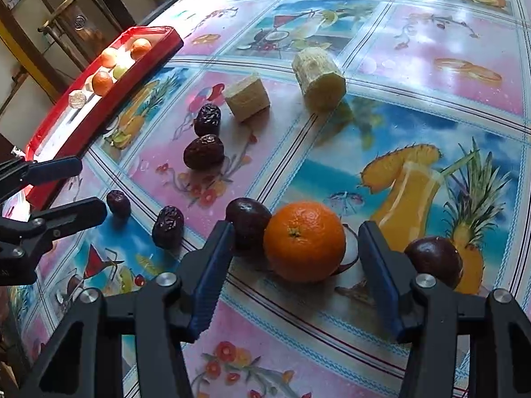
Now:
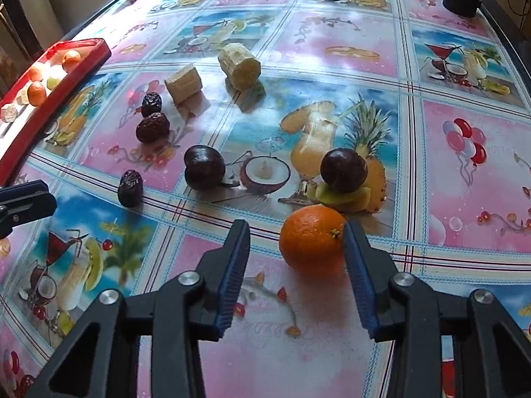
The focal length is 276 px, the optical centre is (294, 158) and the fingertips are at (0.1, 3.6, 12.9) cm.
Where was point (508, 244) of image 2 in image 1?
out of view
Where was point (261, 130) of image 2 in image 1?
[335, 178]
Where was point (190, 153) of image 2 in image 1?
[234, 206]
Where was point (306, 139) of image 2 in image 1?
[391, 205]
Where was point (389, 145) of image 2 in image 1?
[499, 229]
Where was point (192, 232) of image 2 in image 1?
[226, 299]
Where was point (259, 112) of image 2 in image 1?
[338, 150]
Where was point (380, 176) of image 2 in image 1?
[476, 278]
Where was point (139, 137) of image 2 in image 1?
[187, 162]
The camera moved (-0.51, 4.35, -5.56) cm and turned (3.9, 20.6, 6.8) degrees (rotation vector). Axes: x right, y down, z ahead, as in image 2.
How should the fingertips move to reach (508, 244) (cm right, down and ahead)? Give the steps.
Same point in image 1: out of view, so can't triangulate
Depth ≈ 13.5 cm
Right of the camera ≈ 14.1 cm
Down from the camera ≈ 5.7 cm
From the fingertips = (right, down, depth) - fingertips = (14.1, 5.7, 13.5) - (0.1, 3.6, 12.9) = (14.0, 2.1, 0.6) cm
Would closing now pinch that exact spot? no
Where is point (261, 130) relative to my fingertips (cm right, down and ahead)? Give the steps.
Same point in image 1: (335, 178)
Lens distortion: small
Corrected for the turn = (335, 178) rotated by (-3.9, -20.6, -6.8) degrees = (238, 198)
Disparity in y = 198 - 130 = 68 px
Pixels from centre = 198 - 158 = 40 px
Depth = (focal length × move down - pixels from centre × move ahead) / disparity = (276 × 4.35 - 40 × (-5.56)) / 68 = (1200.6 - (-222.4)) / 68 = 1423 / 68 = 20.9 cm
Right of the camera = (x - centre x) × depth / focal length = (261 - 294) × 20.9 / 276 = -2.5 cm
Down from the camera = (y - centre y) × depth / focal length = (130 - 158) × 20.9 / 276 = -2.1 cm
From the fingertips = (right, down, depth) - fingertips = (-2.5, -2.1, 20.9) - (0.1, 3.6, 12.9) = (-2.6, -5.7, 8.0) cm
Would closing now pinch that exact spot? no
